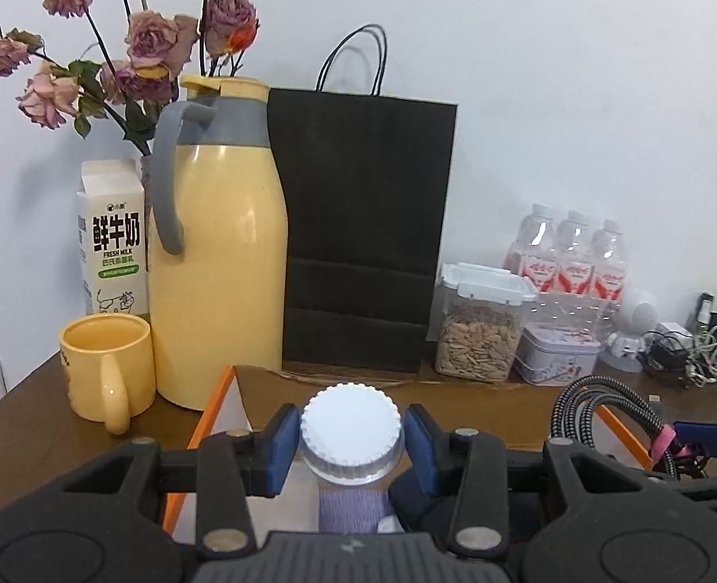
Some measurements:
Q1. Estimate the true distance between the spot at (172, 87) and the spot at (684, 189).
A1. 78.1 cm

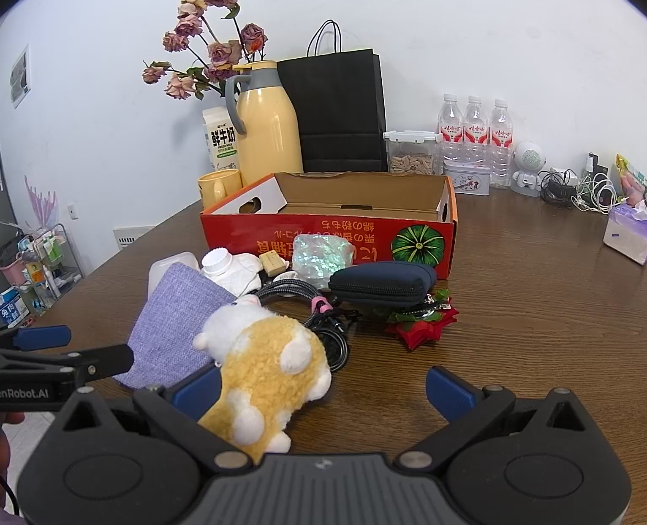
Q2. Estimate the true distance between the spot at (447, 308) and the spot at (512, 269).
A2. 17.6 cm

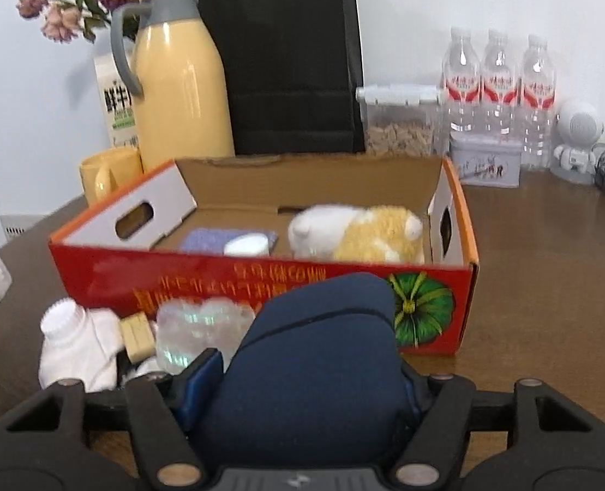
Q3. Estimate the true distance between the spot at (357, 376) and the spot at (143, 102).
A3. 50.2 cm

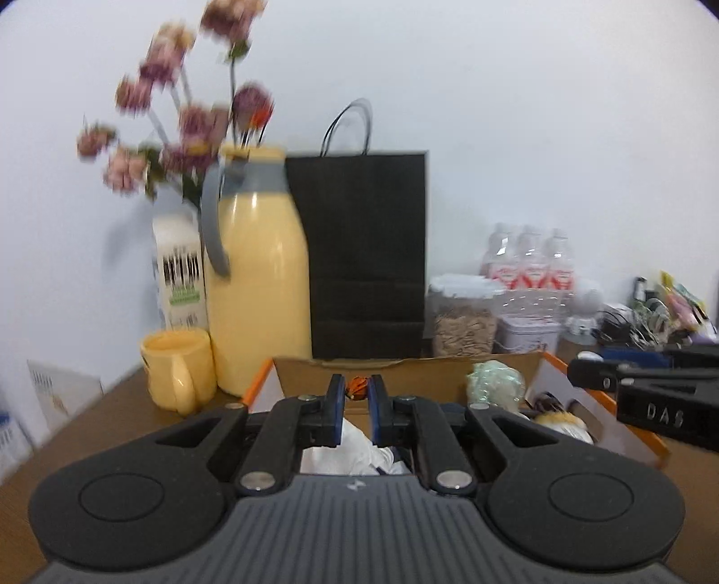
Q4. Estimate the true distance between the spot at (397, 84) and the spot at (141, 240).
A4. 61.9 cm

